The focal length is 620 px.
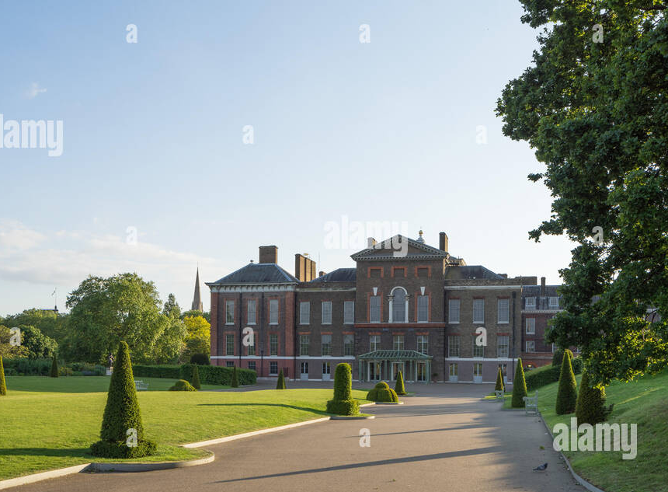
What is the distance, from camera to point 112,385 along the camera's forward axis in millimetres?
15744

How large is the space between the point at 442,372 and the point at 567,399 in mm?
43303

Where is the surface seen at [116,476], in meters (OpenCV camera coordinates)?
(-4.60, 4.89, 13.14)

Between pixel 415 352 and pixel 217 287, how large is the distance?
25.2 m

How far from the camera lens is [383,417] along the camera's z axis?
29038 millimetres

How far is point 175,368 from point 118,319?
872cm

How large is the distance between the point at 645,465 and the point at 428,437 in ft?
30.1

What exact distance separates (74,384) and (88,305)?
85.2 ft

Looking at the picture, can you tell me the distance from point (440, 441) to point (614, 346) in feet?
27.3

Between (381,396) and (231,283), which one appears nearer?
(381,396)

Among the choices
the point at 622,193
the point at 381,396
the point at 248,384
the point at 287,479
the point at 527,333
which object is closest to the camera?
the point at 622,193

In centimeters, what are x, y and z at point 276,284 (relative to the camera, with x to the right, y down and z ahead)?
(-682, 468, 7345)

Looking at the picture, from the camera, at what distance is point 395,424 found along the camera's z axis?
25.4m

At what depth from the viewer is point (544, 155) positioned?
13353mm

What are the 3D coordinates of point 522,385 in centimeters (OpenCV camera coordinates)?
(1079, 802, 3445)

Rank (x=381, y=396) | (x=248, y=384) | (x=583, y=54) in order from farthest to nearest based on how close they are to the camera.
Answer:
(x=248, y=384) → (x=381, y=396) → (x=583, y=54)

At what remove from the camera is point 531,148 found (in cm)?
1655

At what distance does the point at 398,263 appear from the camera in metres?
69.3

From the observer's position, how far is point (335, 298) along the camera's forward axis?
72.6 metres

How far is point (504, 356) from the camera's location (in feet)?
216

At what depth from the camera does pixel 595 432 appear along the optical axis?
1740cm

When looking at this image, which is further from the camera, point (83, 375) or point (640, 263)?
point (83, 375)

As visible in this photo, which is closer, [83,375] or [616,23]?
[616,23]
